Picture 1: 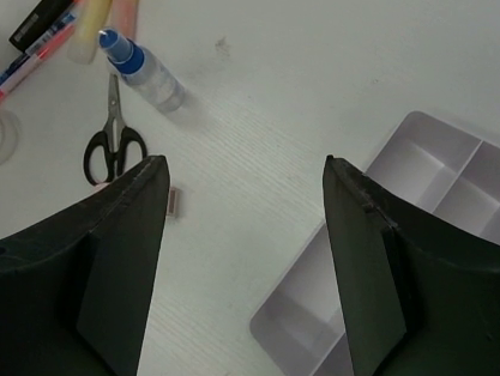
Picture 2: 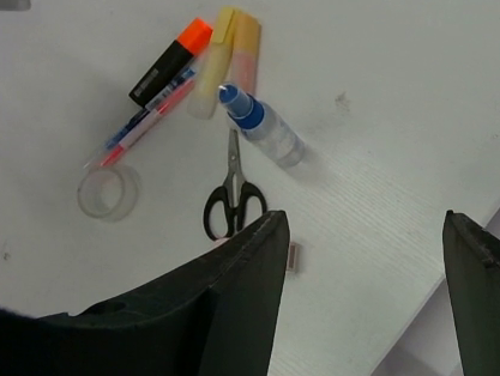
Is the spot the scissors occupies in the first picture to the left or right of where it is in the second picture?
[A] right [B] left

[B]

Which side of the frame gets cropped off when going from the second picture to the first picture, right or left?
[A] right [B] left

[B]

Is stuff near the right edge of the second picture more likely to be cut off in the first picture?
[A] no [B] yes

[A]

